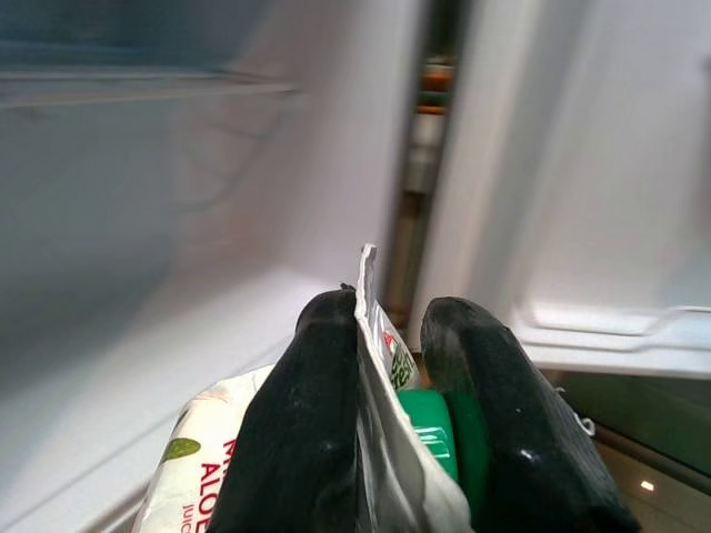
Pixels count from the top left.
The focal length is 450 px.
> Would you say the white juice carton at pixel (382,465) sits under 4 centimeters away from the camera?
No.
> What's the distance between the surface at (250,123) and the white juice carton at pixel (382,465), in centimetres?
38.1
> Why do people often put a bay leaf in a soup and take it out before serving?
It adds flavour while cooking but stays too tough to eat pleasantly.
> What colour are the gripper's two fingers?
The gripper's fingers are black.
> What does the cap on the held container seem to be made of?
The cap seems to be made of plastic.
> In the actual world, the surface at (538,84) is how far from the surface at (209,406), in centimetres?
26.8
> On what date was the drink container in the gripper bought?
The photo can't tell us when it was bought.
